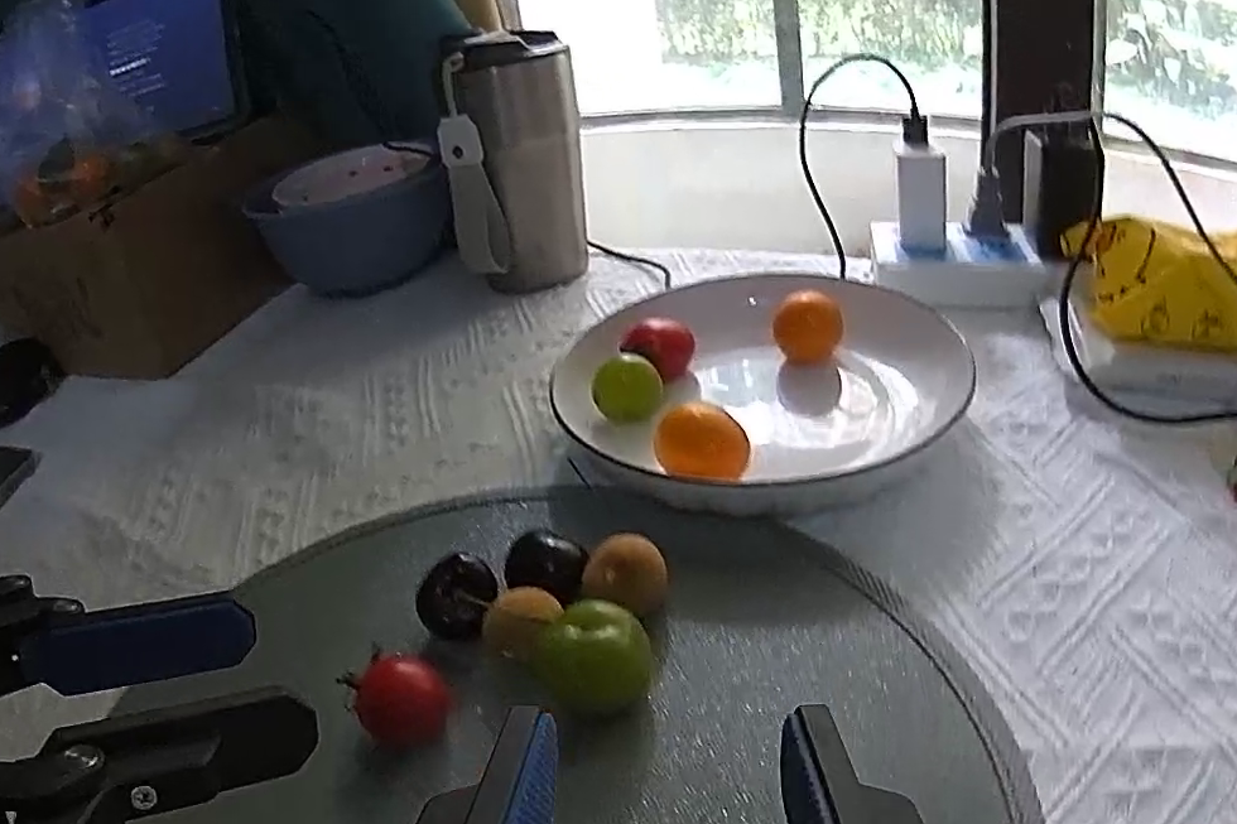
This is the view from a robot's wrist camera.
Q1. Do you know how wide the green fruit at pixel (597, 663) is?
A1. 3.1cm

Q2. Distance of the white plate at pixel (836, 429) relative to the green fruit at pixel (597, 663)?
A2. 15.7cm

